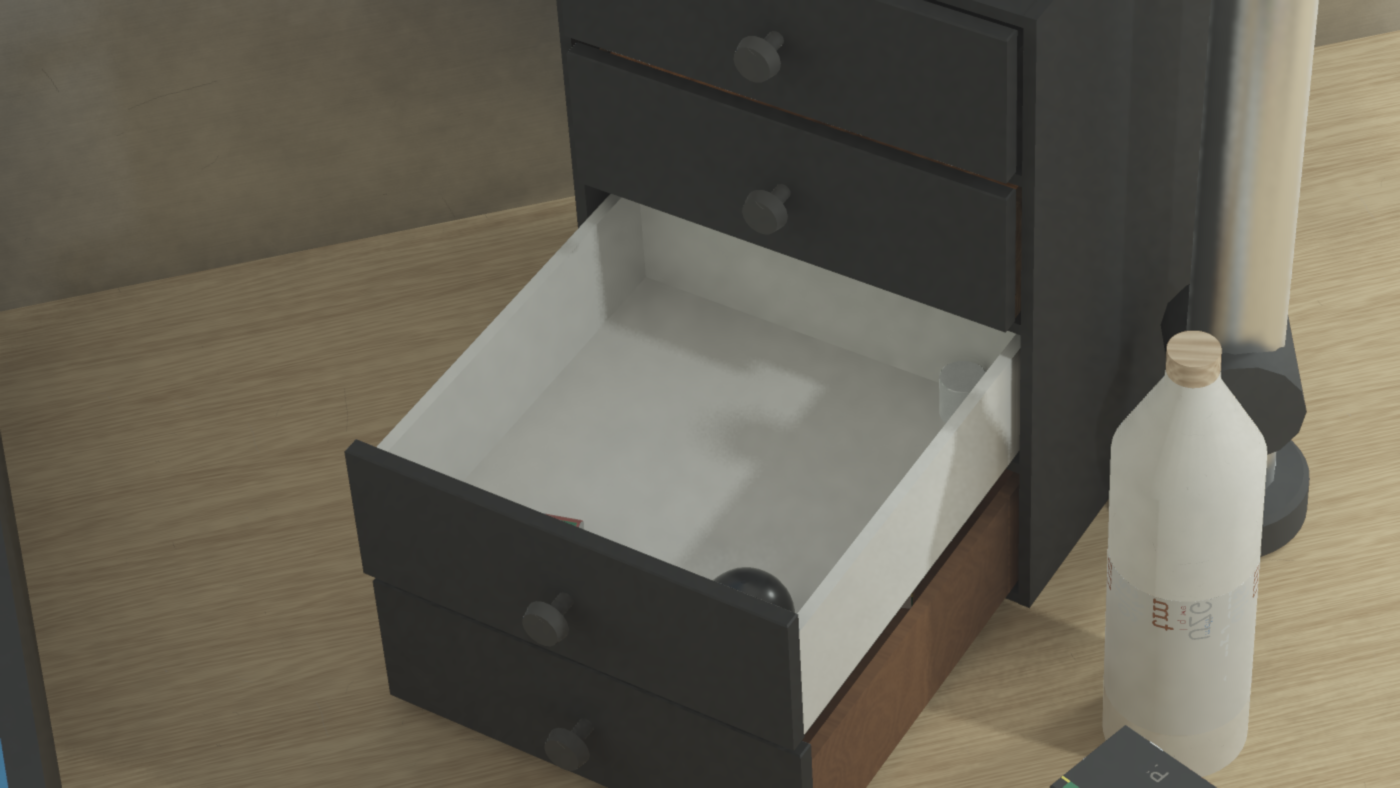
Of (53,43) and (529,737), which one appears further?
(53,43)

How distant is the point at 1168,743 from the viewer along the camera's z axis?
227.5 centimetres

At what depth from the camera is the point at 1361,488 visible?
2.469 metres

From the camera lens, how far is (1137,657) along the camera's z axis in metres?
2.237

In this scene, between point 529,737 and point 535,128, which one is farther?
point 535,128

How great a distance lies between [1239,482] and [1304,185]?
598 millimetres

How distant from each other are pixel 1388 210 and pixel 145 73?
86.4 centimetres

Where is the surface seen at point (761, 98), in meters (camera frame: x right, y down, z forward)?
(0.036, -0.172, 2.227)

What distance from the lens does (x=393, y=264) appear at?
8.790ft

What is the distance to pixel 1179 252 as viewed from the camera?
2435mm

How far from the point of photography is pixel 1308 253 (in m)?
2.639

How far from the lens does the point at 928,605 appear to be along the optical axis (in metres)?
2.284

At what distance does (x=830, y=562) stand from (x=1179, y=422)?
0.252m

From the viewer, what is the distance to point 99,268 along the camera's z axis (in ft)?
8.728

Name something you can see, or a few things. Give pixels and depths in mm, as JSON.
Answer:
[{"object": "bottle", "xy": [1184, 562], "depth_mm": 2169}]

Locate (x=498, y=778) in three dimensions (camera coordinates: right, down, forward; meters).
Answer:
(-0.123, 0.234, 2.324)

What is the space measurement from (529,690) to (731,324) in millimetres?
293

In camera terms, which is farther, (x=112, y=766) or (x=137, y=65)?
(x=137, y=65)
